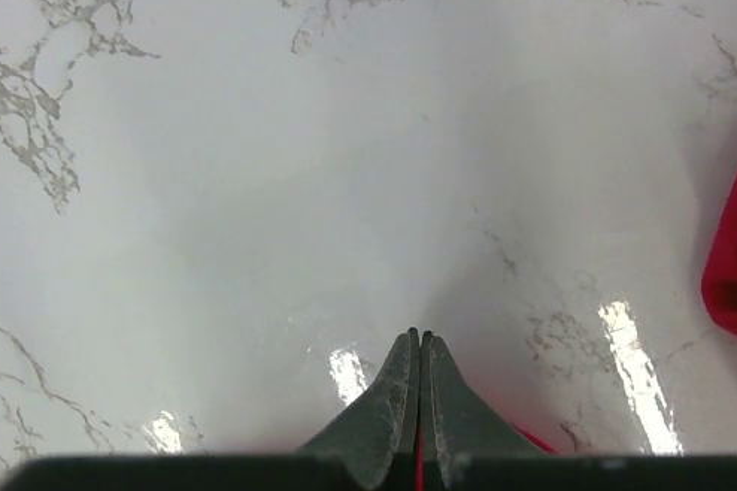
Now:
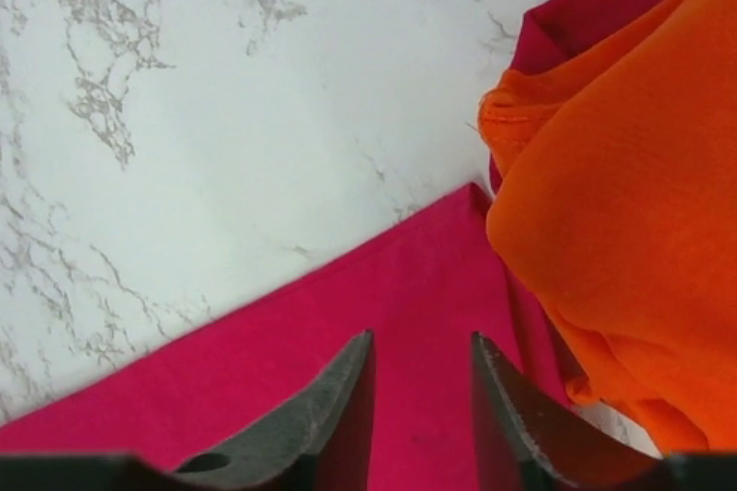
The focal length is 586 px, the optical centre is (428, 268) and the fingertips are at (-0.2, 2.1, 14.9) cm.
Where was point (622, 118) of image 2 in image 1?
out of view
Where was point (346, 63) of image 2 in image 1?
[466, 85]
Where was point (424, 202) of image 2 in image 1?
[580, 311]
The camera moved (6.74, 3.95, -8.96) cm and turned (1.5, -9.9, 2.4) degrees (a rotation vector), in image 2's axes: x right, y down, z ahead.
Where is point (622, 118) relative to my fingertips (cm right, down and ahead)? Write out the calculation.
In image 1: out of view, so can't triangulate
Estimated depth ≈ 14.8 cm
Right of the camera = (x − centre x) × depth / focal length = (622 − 428) × 14.8 / 586 = 4.9 cm
Down from the camera = (y − centre y) × depth / focal length = (118 − 268) × 14.8 / 586 = -3.8 cm
From the fingertips = (right, down, depth) − fingertips = (4.9, -3.8, 14.8) − (-0.2, 2.1, 14.9) = (5.1, -5.9, -0.1) cm
Between the fingers? no
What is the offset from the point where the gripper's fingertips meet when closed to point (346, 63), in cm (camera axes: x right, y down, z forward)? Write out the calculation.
In image 1: (466, 85)
Lens distortion: small
Corrected for the turn = (466, 85) rotated by (-1.5, 9.9, -2.4) degrees = (561, 94)
Shift in x = 561 − 346 = 215 px
Pixels from centre = 561 − 428 = 133 px
Depth = (focal length × move right − pixels from centre × move ahead) / shift = (586 × 6.74 − 133 × (-8.96)) / 215 = (3949.64 − (-1191.68)) / 215 = 5141.32 / 215 = 23.9 cm
Right of the camera = (x − centre x) × depth / focal length = (346 − 428) × 23.9 / 586 = -3.3 cm
Down from the camera = (y − centre y) × depth / focal length = (63 − 268) × 23.9 / 586 = -8.4 cm
From the fingertips = (right, down, depth) − fingertips = (-3.3, -8.4, 23.9) − (-0.2, 2.1, 14.9) = (-3.1, -10.5, 9.0) cm
Between the fingers? no
